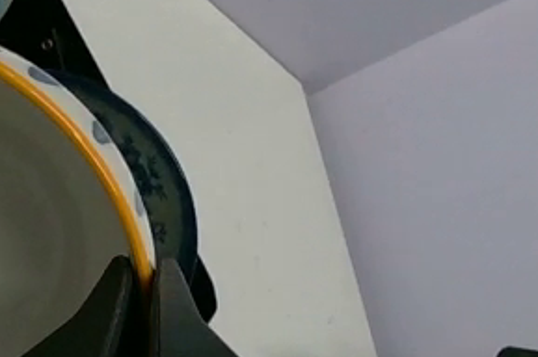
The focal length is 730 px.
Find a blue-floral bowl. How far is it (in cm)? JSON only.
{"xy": [161, 179], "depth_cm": 25.9}
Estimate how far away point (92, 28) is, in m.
0.584
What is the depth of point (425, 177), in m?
0.925
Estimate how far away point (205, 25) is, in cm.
79.6
